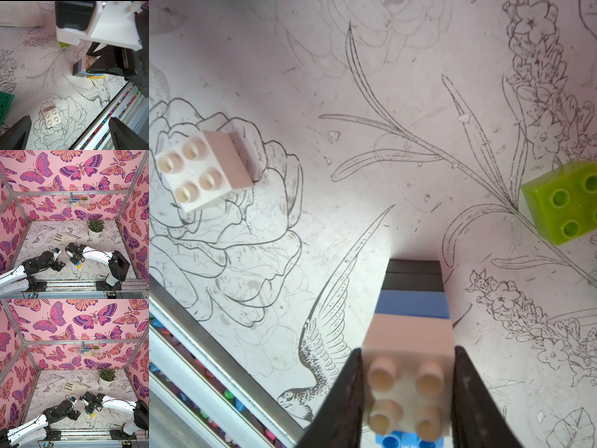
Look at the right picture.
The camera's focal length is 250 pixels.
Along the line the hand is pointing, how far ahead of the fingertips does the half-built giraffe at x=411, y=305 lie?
I'd say 2.1 centimeters.
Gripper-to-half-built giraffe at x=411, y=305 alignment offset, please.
Move 0.1 centimeters to the right and 0.6 centimeters up.
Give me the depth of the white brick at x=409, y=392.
It's 8.5 centimeters away.
